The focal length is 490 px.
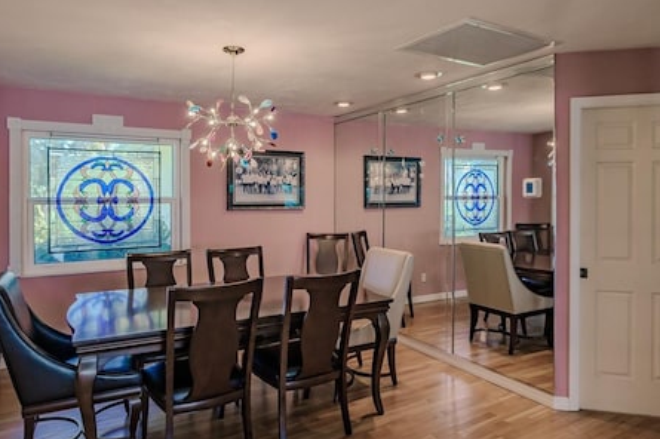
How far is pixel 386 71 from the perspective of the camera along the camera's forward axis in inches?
143

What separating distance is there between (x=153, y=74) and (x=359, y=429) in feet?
9.42

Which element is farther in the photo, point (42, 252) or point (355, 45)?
point (42, 252)

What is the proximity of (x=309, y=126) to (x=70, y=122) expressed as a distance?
240 cm

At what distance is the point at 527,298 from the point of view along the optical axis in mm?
3911

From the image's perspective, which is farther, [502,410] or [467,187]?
[467,187]

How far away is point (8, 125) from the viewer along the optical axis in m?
3.96

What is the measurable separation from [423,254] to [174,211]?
2.49 meters

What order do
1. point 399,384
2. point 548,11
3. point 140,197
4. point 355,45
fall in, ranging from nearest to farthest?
point 548,11, point 355,45, point 399,384, point 140,197

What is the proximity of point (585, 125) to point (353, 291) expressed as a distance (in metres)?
1.87

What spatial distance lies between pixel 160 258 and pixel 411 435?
2.33 m

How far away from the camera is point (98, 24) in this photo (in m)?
2.57

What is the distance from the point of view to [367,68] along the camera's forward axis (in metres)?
3.53

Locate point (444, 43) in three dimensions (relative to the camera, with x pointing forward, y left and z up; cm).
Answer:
(294, -69, 106)

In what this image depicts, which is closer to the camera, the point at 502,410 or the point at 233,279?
the point at 502,410

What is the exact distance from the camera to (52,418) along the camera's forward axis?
9.62 feet

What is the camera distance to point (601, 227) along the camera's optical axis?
127 inches

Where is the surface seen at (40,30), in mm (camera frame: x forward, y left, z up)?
(2648, 1605, 1048)

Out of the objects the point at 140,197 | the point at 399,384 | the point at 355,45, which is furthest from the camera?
the point at 140,197

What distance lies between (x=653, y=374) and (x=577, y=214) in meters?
1.13

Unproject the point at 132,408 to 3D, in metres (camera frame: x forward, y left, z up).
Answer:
(2.80, 1.15, -1.10)

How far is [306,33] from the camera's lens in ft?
9.00

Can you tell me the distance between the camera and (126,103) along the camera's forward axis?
4.41 meters
